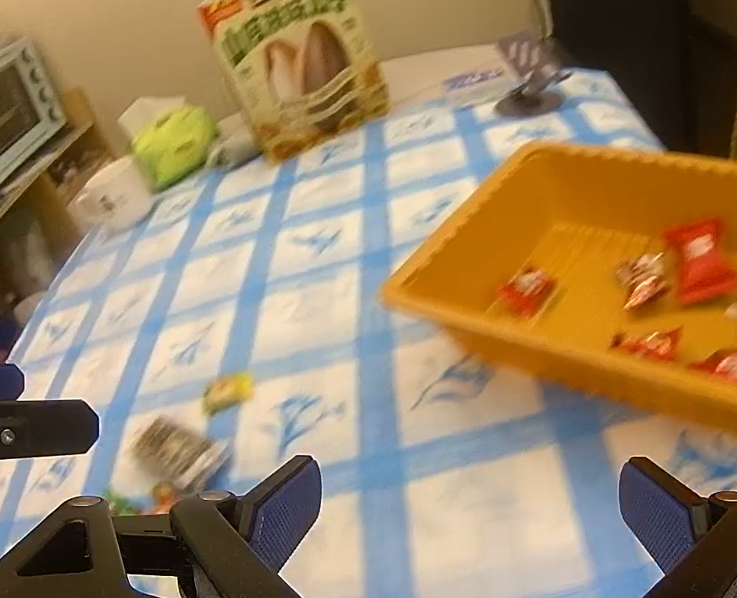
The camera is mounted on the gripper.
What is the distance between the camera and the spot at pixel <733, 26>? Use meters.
2.32 m from the camera.
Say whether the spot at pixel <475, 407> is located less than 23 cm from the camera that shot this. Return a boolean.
False
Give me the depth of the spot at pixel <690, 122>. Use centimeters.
Its depth is about 106 cm.
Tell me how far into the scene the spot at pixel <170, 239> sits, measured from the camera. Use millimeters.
The camera is 710 mm from the spot at pixel <170, 239>.
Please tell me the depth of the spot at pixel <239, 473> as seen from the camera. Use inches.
15 in, roughly.
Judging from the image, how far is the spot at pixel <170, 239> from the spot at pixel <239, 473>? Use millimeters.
About 417 mm.
